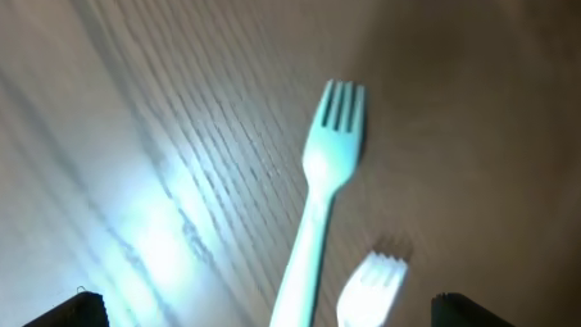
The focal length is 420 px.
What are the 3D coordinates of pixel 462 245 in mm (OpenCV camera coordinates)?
(89, 43, 223)

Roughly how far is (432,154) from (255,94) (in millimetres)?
95

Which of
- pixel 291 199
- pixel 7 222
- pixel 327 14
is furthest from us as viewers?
pixel 7 222

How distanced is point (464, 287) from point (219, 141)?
0.153 metres

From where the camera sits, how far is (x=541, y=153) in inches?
8.28

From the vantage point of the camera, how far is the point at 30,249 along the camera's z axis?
0.815 ft

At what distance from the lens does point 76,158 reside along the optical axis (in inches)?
9.16

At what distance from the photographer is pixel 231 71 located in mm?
215

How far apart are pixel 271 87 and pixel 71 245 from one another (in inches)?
6.13

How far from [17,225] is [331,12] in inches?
8.81

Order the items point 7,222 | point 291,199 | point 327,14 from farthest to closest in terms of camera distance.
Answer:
point 7,222 → point 291,199 → point 327,14

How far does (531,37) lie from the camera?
0.200 metres

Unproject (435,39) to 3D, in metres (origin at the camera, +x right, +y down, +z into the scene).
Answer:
(0.068, -0.059, 0.203)

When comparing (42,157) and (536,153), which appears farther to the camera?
(42,157)

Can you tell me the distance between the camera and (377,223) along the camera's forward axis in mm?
225

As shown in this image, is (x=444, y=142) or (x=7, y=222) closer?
(x=444, y=142)

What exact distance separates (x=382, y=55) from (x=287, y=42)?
4.7 cm

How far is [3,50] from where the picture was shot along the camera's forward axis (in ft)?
0.732

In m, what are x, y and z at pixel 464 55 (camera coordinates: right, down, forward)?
(0.082, -0.051, 0.204)

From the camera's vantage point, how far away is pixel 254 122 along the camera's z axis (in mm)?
219

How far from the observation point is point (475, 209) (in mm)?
219

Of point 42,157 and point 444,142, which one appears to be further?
point 42,157

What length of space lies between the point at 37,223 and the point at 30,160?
0.040 m
